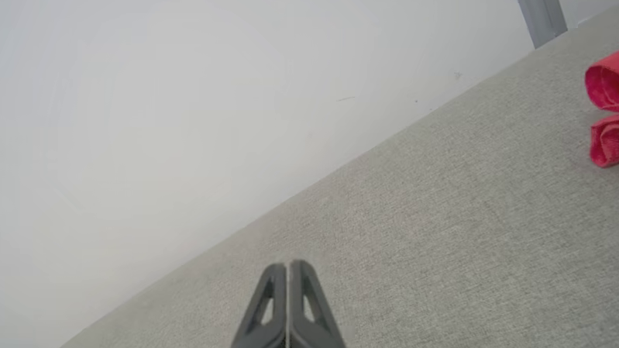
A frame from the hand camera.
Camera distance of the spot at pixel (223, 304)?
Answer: I'd say 336 millimeters.
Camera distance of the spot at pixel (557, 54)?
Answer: I'd say 336 millimeters.
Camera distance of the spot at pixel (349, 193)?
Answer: I'd say 355 millimeters.
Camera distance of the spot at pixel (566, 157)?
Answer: I'd say 241 millimeters.
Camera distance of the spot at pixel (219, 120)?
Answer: I'd say 446 millimeters.
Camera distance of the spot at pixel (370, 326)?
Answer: I'd say 230 millimeters.
